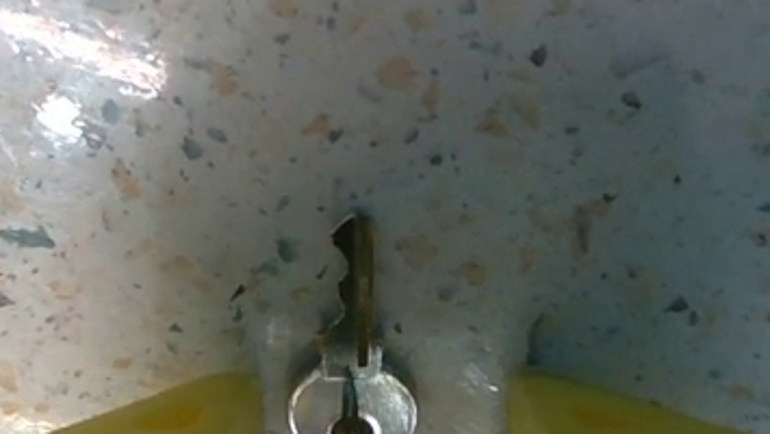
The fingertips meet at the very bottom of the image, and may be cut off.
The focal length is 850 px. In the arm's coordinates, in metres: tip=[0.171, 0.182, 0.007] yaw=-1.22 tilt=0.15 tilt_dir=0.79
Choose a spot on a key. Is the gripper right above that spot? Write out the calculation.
Key: at (356, 289)
Where the gripper would land: (382, 415)
Offset right in the picture ≈ -0.003 m
Offset up in the picture ≈ 0.016 m
Picture right, in the arm's axes = (cos(yaw), sin(yaw)) = (cos(-1.22), sin(-1.22)) = (0.344, -0.939)
Picture up, in the arm's axes = (-sin(yaw), cos(yaw)) = (0.939, 0.344)
Move = offset right × picture right + offset up × picture up = -0.003 × (0.344, -0.939) + 0.016 × (0.939, 0.344) = (0.014, 0.008) m
New position = tip + move = (0.171, 0.182) + (0.014, 0.008) = (0.185, 0.190) m
Distance to move = √(0.014² + 0.008²) = 0.016 m
Lined up (within 0.02 m)? 0.016 < 0.02, so yes
